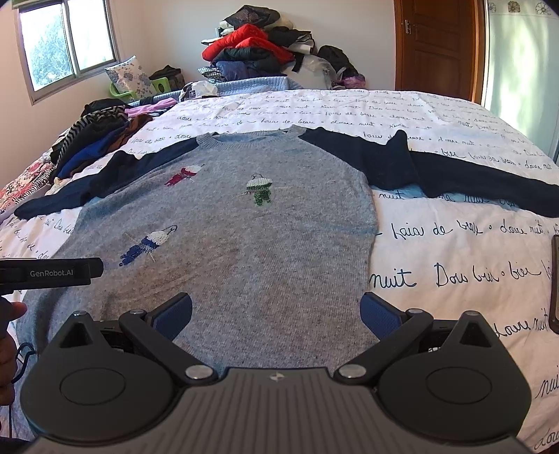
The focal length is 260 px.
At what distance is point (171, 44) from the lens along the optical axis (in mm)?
2203

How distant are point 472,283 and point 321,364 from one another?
15.6 cm

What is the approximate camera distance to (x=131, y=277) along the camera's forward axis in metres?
0.237

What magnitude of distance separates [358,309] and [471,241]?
6.26 inches

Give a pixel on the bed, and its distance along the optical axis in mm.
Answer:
[454,251], 216 mm

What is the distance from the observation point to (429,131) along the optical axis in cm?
44.4

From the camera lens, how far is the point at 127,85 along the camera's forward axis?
5.942 ft

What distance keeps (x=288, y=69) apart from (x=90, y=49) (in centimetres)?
194.1

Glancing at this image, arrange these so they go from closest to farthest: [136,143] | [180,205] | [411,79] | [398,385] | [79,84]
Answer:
1. [398,385]
2. [180,205]
3. [136,143]
4. [79,84]
5. [411,79]

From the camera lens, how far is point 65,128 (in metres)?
1.549

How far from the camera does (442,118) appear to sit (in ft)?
1.620

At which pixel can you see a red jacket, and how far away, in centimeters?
(244, 42), 154.0 centimeters

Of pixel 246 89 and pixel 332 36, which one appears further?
pixel 332 36

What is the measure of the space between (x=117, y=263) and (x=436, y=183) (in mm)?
407

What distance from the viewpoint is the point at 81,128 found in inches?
22.22

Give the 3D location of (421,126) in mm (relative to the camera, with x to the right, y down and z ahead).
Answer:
(308, -226, 463)

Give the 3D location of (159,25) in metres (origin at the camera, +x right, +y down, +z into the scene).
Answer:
(-1.319, -2.344, 2.033)

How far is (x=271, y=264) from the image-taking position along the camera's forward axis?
0.232 meters

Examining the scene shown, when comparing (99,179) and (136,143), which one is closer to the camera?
(99,179)
